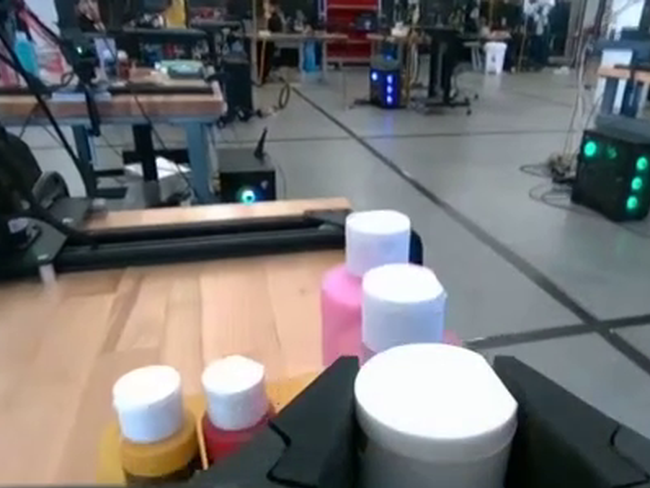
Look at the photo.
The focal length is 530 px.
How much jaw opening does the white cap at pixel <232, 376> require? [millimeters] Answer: 24
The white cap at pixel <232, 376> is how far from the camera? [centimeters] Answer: 23.1
